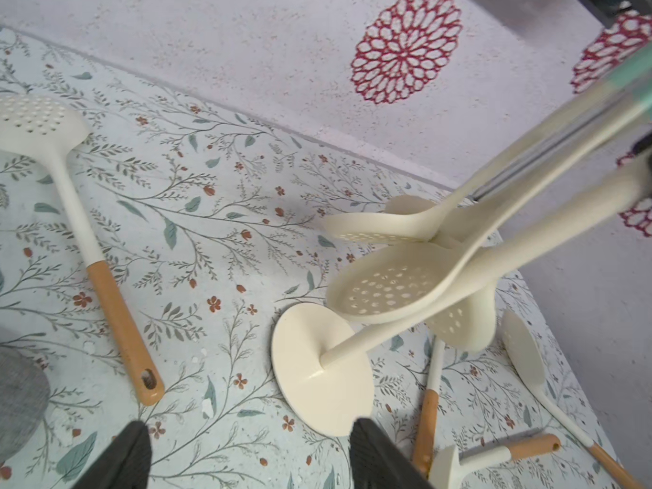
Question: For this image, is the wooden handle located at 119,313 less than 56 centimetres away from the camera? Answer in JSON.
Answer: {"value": true}

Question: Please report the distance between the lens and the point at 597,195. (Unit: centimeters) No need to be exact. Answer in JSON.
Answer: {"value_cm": 20}

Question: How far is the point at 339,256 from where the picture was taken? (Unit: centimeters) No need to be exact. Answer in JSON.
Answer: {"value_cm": 48}

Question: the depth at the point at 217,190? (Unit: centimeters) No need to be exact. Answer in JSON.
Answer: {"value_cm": 41}

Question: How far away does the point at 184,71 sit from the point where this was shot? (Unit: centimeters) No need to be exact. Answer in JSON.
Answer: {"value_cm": 48}

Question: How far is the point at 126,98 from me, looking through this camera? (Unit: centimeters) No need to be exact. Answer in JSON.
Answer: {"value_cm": 40}

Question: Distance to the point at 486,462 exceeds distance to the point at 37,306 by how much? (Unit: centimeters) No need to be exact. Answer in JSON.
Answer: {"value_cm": 20}

